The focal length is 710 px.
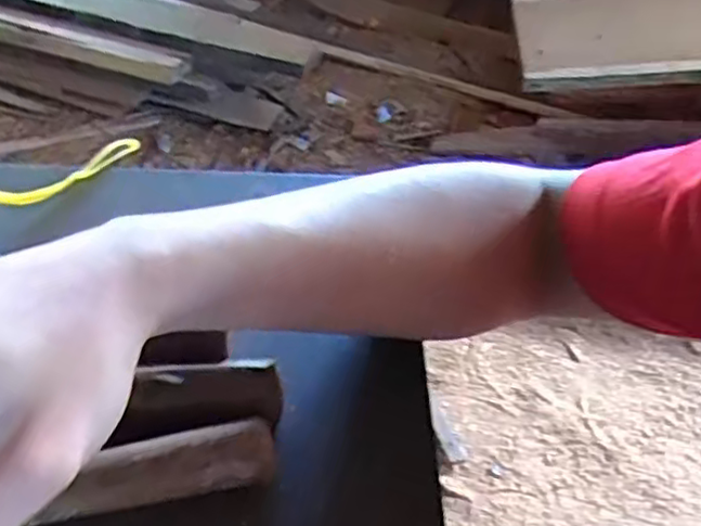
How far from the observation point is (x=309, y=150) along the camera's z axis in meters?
1.72

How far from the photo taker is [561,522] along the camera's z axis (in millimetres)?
1091

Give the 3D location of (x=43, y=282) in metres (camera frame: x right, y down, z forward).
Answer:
(-0.094, 0.006, 0.213)

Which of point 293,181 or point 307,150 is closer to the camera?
point 293,181

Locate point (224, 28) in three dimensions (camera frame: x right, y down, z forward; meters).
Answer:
(-0.325, -0.601, 1.837)

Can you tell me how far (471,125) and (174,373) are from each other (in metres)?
1.55

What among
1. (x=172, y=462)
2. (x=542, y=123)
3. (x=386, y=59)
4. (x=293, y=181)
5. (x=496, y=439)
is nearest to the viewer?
(x=172, y=462)

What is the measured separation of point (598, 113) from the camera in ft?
5.09

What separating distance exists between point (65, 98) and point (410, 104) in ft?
2.84

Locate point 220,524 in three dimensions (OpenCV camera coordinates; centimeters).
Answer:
(-5.7, 11.3, 30.4)

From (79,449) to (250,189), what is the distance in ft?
0.94

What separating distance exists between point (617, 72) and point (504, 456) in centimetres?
73.6

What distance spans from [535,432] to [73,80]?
4.422ft

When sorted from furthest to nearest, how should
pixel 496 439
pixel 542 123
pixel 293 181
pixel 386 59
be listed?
pixel 386 59 > pixel 542 123 > pixel 496 439 > pixel 293 181

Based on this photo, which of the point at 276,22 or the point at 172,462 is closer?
the point at 172,462

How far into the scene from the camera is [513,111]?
181.0cm

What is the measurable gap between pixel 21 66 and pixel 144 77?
0.33 meters

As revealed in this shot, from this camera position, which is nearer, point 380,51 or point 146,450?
point 146,450

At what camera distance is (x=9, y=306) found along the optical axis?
20.1 cm

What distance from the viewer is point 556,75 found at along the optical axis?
1382 mm

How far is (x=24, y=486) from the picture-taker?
0.19m

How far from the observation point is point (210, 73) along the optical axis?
5.795 ft

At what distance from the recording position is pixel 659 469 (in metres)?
1.17
